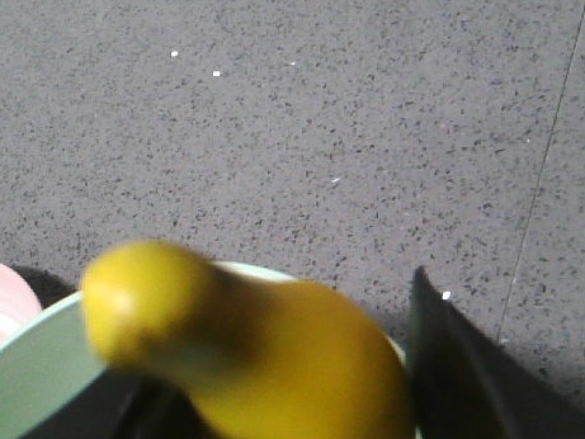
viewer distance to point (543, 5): 32.3 centimetres
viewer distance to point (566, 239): 25.9 centimetres
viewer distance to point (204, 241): 32.4 centimetres
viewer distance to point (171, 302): 7.2 centimetres
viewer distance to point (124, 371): 7.5 centimetres
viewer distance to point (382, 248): 28.6 centimetres
